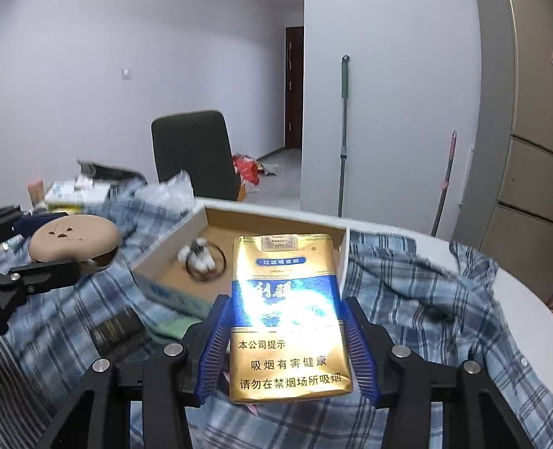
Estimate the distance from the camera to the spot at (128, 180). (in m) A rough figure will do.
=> 0.6 m
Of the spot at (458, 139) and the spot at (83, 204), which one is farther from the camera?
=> the spot at (458, 139)
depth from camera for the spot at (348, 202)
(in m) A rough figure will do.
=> 1.4 m
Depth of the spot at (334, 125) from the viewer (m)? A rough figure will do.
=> 1.3 m
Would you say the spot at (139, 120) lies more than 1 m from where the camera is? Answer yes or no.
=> yes
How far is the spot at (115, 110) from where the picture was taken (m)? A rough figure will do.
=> 1.4 m
